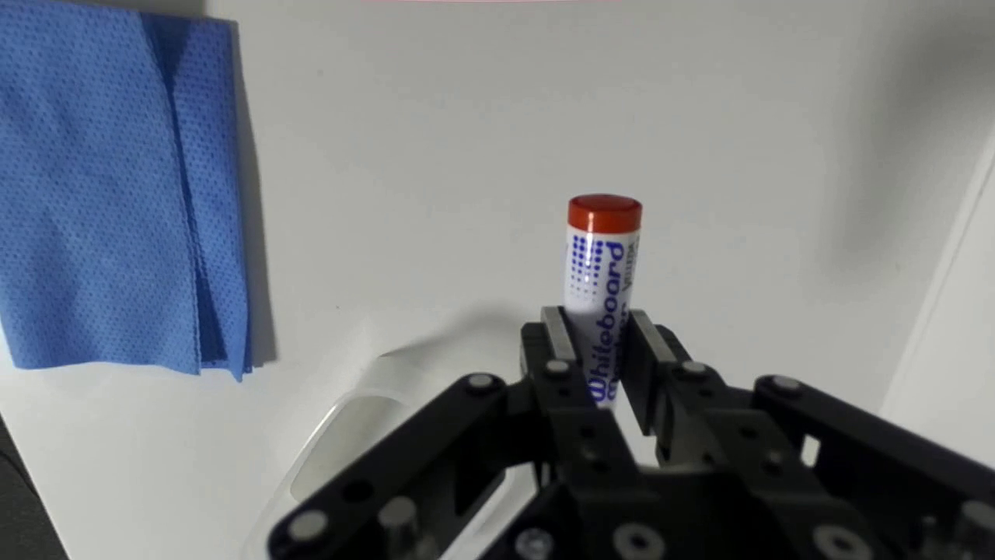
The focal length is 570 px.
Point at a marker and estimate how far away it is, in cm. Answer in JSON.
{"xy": [602, 215], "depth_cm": 14.5}
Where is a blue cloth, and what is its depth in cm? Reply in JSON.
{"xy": [122, 261], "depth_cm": 29.9}
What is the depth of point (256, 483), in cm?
37.6
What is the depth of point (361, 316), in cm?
32.5
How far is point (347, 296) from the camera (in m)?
0.319
